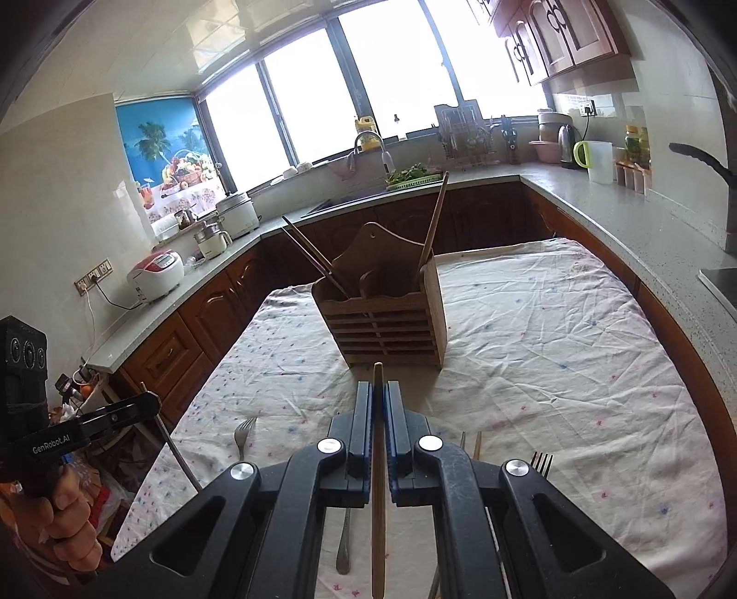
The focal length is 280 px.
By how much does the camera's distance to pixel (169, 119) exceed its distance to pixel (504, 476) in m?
1.33 meters.
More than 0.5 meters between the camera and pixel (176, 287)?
Yep.
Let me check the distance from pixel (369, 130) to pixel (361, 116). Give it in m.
0.21 meters.
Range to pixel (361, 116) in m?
1.63 meters.
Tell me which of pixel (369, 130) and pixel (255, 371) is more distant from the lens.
Pixel (369, 130).
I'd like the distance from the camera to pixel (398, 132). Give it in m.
1.62 meters.
